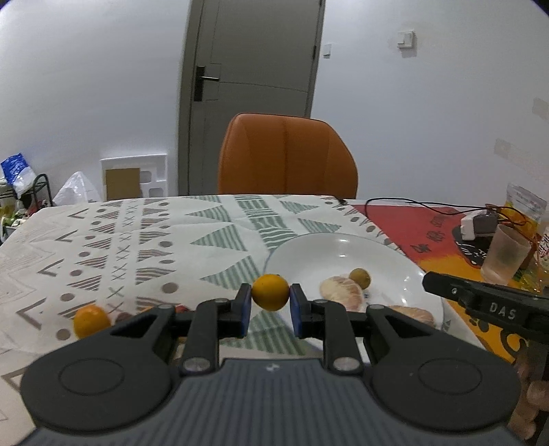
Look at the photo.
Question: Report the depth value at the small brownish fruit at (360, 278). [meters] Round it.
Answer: 0.29 m

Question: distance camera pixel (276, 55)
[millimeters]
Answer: 1418 mm

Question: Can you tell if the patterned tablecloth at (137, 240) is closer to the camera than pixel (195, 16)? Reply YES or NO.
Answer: YES

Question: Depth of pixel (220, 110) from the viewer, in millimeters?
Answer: 1505 mm

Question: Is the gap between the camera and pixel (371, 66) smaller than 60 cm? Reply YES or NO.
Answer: NO

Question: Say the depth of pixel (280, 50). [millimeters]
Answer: 1408 mm

